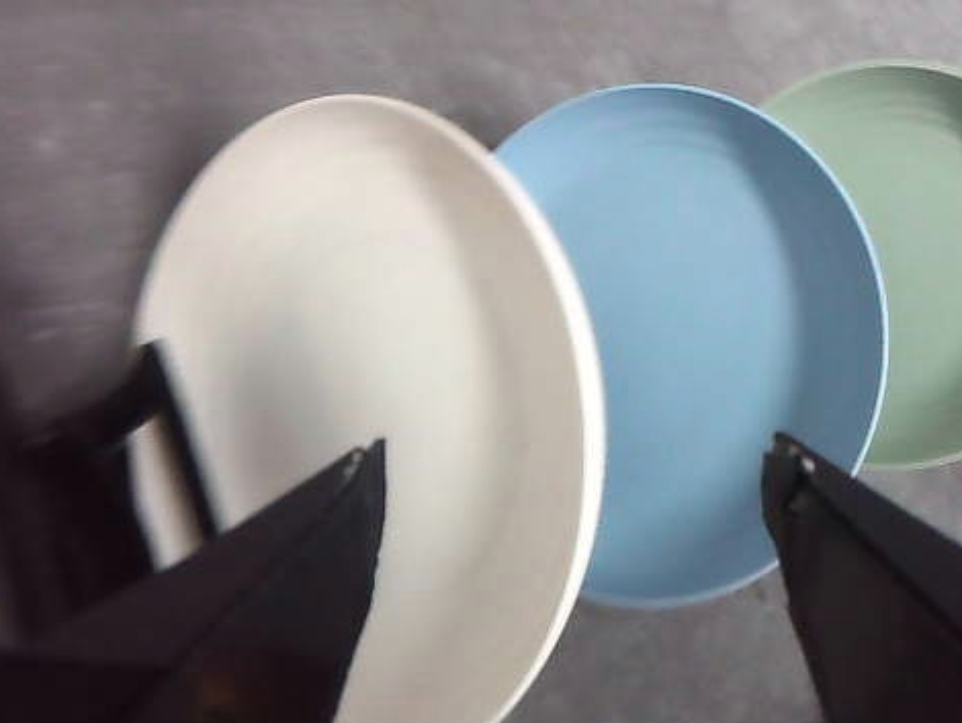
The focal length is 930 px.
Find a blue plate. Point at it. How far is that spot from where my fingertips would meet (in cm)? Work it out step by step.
Where the fingertips would meet: pixel (577, 468), depth ≈ 13.3 cm
Blue plate: pixel (719, 248), depth ≈ 37.0 cm
Ahead = object depth − fingertip depth = 37.0 − 13.3 = 23.7 cm
Right of the fingertips ≈ 5.6 cm
Down from the fingertips ≈ -4.0 cm
Total distance = √(ahead² + right² + down²) = √(23.7² + 5.6² + (-4.0)²) = 24.7 cm
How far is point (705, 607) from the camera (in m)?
0.439
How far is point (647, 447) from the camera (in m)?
0.372
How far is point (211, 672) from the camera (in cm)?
8.2
